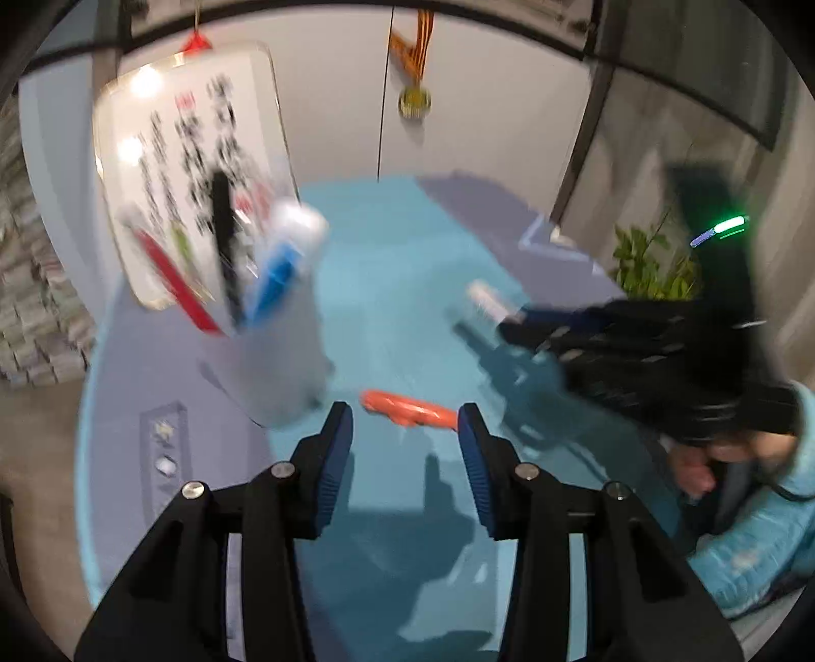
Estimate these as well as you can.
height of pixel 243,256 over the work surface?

3.4 inches

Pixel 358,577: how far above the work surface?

0.0 inches

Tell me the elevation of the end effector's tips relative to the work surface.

2.4 inches

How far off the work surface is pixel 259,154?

3.8 inches

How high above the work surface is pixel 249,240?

3.7 inches

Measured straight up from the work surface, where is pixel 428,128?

2.0 inches

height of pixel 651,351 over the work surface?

4.1 inches

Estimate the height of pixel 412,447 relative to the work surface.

0.0 inches

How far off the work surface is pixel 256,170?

3.3 inches

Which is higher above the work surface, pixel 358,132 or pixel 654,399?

pixel 654,399

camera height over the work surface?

7.1 inches

